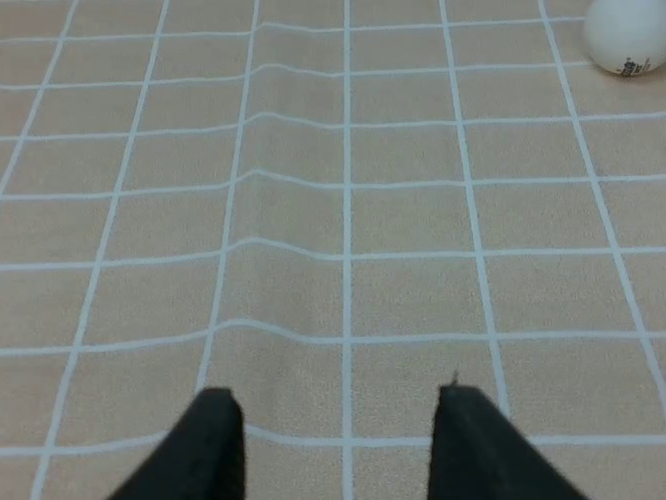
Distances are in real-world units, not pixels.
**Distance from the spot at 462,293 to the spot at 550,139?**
approx. 3.7 inches

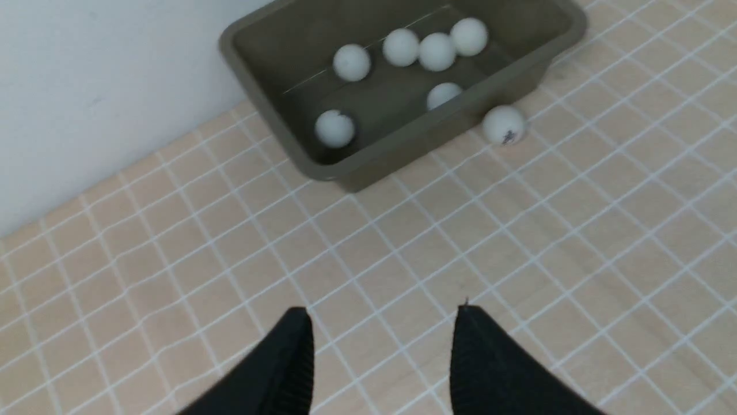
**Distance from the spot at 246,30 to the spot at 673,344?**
approx. 18.9 inches

